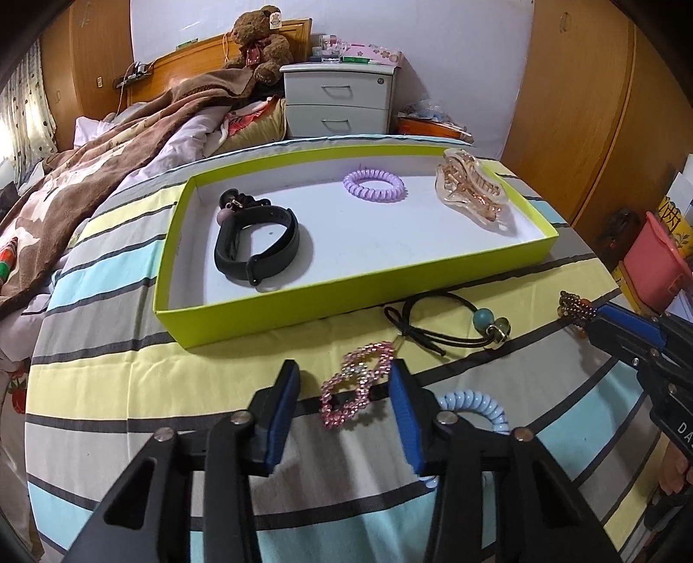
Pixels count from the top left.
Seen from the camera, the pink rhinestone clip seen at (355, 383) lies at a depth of 123 millimetres.
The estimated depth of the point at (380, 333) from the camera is 141 millimetres.
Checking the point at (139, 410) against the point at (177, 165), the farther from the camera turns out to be the point at (177, 165).
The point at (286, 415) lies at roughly 90 millimetres from the camera.
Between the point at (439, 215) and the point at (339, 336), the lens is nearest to the point at (339, 336).
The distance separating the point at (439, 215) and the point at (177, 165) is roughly 561 millimetres.
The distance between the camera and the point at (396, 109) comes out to 1059 millimetres.
